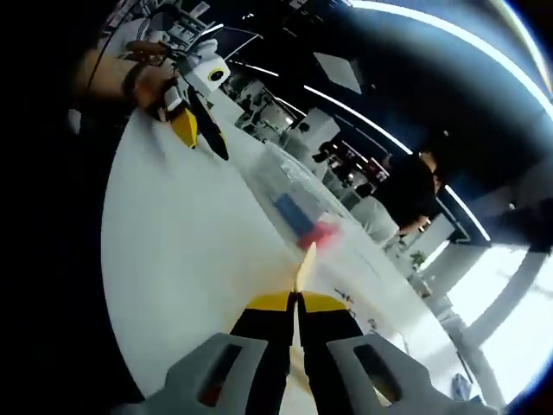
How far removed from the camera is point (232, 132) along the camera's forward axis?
448 millimetres

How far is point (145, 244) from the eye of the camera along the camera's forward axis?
93mm

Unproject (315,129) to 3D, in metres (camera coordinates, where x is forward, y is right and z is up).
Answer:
(4.997, 0.641, 2.378)

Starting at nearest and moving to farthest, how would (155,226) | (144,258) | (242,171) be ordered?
(144,258)
(155,226)
(242,171)

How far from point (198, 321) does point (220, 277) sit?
4.5cm

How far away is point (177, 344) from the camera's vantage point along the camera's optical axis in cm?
6.6

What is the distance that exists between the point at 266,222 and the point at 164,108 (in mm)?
240

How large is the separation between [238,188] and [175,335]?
0.736 ft

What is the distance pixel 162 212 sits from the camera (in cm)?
12.3

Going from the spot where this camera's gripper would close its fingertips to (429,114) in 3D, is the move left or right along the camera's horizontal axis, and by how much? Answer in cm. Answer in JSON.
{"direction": "right", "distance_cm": 229.5}

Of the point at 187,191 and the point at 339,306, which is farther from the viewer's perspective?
the point at 187,191

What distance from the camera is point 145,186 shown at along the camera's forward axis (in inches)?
4.77

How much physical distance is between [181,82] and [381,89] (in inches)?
151.14

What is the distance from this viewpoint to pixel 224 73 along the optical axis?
0.208m

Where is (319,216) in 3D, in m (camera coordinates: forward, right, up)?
(0.272, 0.038, -0.010)

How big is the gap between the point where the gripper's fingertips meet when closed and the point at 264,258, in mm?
82

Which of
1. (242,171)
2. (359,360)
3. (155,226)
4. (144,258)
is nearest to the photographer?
(359,360)

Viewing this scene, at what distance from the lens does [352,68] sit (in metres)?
2.502

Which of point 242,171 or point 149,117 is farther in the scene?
point 242,171

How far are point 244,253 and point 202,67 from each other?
0.266 metres

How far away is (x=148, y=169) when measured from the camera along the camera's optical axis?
0.440 feet

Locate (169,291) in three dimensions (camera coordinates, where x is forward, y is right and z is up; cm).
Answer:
(8.8, -7.9, -5.2)

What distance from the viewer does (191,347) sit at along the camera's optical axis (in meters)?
0.071

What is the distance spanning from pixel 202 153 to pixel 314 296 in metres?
0.251

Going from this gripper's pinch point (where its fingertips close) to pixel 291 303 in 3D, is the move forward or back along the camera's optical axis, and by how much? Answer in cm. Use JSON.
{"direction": "back", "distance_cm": 2.9}

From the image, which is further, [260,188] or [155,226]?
[260,188]

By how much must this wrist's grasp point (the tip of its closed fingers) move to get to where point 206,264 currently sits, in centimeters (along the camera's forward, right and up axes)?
(0.2, -8.1, 1.2)
